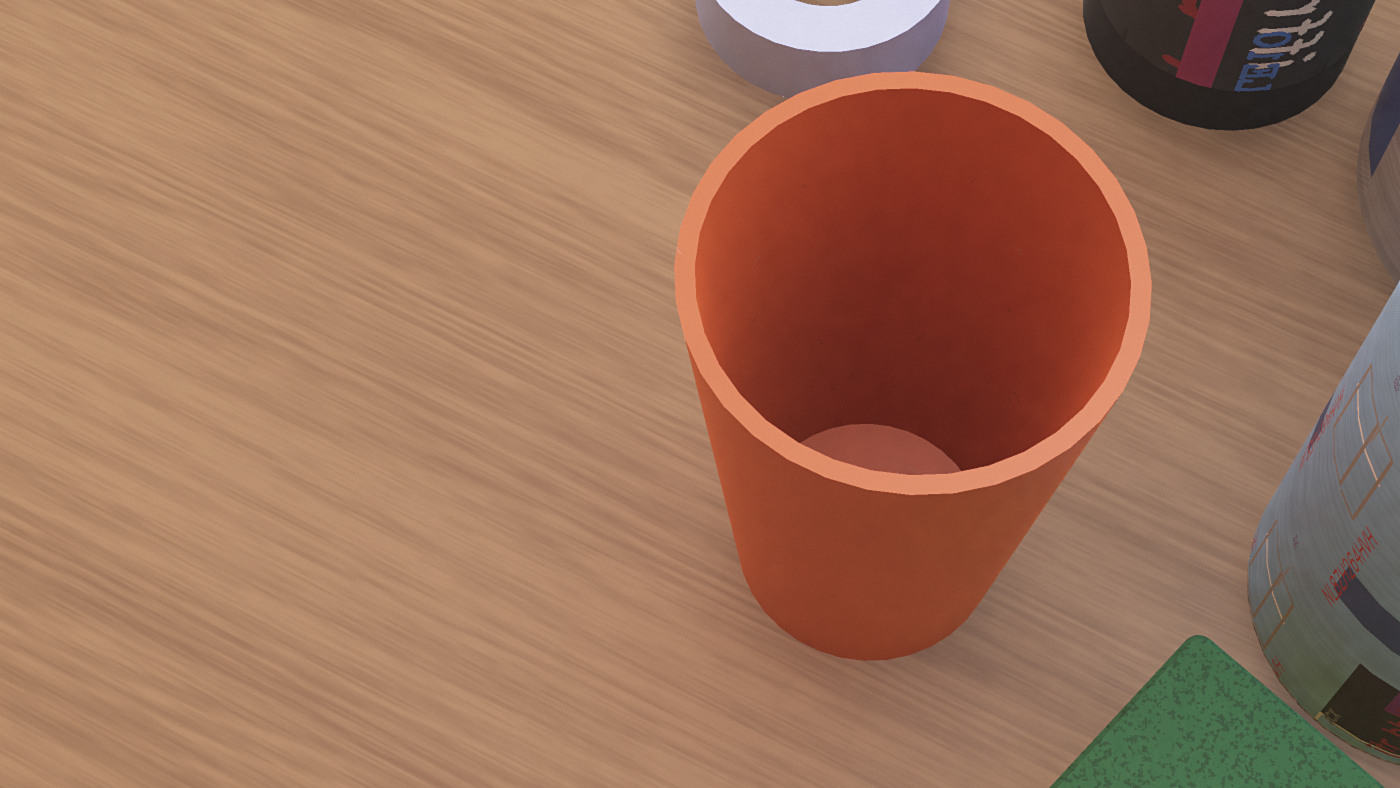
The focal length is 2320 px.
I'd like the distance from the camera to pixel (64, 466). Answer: 17.5 inches
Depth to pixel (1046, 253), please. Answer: 14.6 inches
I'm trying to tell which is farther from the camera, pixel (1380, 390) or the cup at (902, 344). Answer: The cup at (902, 344)
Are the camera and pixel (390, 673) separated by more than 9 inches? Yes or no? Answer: Yes
